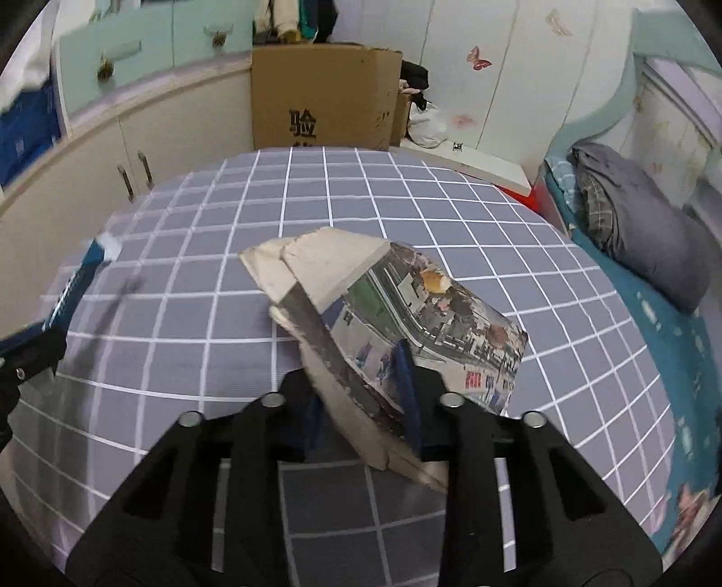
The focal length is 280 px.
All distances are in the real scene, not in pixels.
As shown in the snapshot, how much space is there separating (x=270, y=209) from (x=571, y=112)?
1.541 meters

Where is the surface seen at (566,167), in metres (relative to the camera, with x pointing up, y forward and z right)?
(0.543, 1.011, 0.990)

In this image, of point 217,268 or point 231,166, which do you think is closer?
point 217,268

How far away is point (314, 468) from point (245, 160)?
298 mm

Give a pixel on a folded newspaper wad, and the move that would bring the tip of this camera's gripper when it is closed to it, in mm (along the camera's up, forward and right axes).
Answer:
(384, 307), offset (24, -6, 8)

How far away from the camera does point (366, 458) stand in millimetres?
98

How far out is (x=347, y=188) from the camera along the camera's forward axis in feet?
0.805

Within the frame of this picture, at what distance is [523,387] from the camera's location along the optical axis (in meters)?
0.131

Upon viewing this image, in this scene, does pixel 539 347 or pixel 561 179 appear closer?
pixel 539 347

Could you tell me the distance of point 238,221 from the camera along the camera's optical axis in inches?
7.94

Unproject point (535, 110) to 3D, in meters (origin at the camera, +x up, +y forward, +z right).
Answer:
(0.845, 1.009, 0.866)

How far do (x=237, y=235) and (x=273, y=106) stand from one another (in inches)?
32.59

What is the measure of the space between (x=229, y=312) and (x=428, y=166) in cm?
26.3

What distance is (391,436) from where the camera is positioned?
0.098m

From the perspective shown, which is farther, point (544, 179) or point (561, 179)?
point (544, 179)

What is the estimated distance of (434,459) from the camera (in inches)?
2.50

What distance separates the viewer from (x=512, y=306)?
0.561 ft

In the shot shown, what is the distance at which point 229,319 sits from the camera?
0.473 feet
